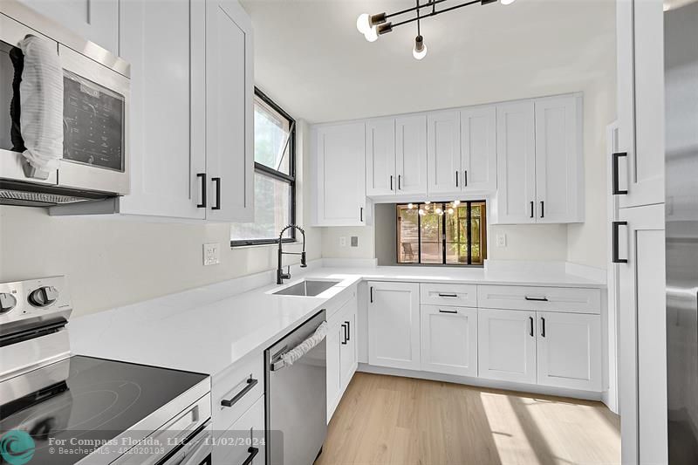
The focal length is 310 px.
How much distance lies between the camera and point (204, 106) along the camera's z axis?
1.29 metres

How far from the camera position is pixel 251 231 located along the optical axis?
228cm

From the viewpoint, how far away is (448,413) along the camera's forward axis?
2.15m

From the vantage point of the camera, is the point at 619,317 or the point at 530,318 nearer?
the point at 619,317

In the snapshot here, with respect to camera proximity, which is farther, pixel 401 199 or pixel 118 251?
pixel 401 199

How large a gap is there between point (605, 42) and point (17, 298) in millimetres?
3009

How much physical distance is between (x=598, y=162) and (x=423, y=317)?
5.85 ft

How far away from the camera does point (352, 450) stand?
5.89 feet

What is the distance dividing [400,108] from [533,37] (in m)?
1.19

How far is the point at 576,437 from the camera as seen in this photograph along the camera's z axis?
6.22ft

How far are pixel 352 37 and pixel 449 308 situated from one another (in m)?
2.08

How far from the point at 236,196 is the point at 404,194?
5.98 ft

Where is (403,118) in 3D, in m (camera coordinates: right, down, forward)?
(0.53, -1.11, 2.96)

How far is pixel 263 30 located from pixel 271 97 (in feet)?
2.83

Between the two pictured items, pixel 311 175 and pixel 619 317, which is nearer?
pixel 619 317

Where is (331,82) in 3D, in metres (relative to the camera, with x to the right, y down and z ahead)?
(-0.13, -1.13, 2.31)

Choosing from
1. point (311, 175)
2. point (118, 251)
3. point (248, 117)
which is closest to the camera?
point (118, 251)

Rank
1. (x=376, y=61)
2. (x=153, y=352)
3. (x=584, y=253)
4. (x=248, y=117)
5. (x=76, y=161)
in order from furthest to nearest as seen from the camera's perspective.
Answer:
(x=584, y=253)
(x=376, y=61)
(x=248, y=117)
(x=153, y=352)
(x=76, y=161)

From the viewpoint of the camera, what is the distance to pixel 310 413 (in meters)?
1.52

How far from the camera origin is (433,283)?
8.44 ft

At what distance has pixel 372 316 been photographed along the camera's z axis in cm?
271

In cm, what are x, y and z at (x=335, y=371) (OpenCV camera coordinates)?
(-9, 94, 206)

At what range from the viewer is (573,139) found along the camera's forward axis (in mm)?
2570
